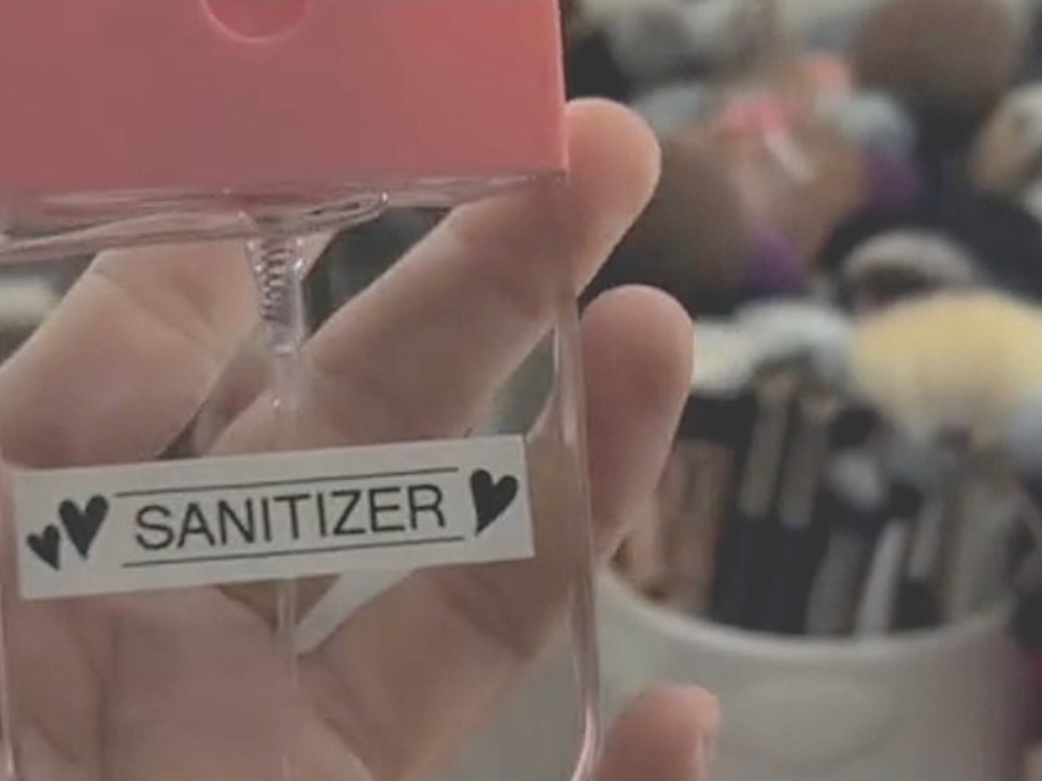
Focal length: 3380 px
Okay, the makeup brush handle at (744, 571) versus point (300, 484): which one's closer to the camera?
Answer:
Point (300, 484)
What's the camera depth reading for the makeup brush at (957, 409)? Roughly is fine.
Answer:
914 mm
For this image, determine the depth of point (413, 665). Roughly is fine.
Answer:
617 mm
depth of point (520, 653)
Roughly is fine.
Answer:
626 mm
